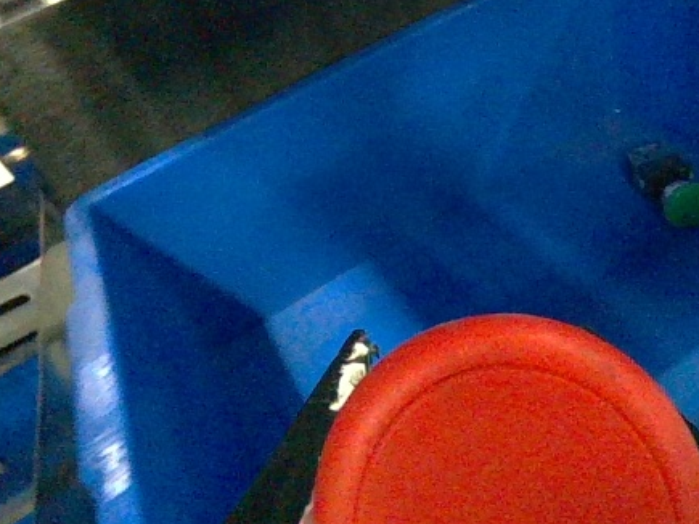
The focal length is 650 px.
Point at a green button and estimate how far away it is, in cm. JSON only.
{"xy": [686, 198], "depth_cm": 46.9}
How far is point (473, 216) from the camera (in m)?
0.556
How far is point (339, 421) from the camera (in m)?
0.064
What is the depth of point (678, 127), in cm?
54.6
